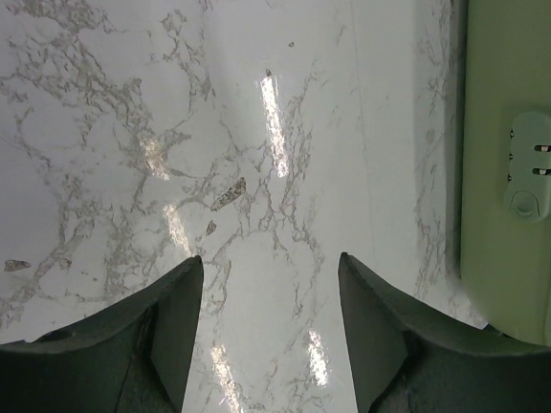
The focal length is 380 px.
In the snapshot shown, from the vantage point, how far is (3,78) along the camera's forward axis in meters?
0.143

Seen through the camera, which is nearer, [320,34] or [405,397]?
[405,397]

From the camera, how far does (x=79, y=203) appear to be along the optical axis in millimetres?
168

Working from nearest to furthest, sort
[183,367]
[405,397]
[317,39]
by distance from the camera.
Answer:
[405,397] < [183,367] < [317,39]

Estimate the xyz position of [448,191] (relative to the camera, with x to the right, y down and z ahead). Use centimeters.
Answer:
(16.2, -1.4, 35.1)

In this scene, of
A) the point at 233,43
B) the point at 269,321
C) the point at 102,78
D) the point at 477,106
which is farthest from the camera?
the point at 477,106

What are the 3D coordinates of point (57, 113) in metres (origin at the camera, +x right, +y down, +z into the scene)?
(-0.091, -0.039, 0.156)

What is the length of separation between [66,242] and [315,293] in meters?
0.169

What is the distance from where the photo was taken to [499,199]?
0.290m

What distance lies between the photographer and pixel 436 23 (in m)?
0.290

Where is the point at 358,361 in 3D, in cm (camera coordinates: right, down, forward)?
(2.6, 4.8, 11.5)

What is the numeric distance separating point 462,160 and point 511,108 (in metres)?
0.093

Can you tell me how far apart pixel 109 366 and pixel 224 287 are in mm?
160

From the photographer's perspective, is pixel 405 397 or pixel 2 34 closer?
pixel 405 397

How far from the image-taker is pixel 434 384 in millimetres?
61

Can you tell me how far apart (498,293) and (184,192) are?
0.286m

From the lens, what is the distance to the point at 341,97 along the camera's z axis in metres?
0.248

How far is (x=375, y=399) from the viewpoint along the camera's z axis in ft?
0.311

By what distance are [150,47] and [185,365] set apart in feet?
0.454

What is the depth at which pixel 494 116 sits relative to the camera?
28.2 centimetres

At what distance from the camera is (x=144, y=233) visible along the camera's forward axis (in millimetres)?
188

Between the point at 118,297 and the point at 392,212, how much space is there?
21.7 centimetres

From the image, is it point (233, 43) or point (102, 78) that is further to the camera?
point (233, 43)
